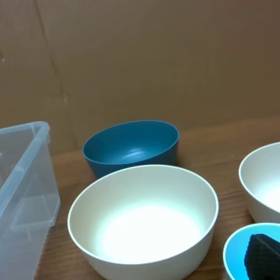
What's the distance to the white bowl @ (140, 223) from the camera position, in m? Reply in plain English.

Roughly 0.372 m from the viewpoint.

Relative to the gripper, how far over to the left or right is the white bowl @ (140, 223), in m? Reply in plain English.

0.036 m to the right.

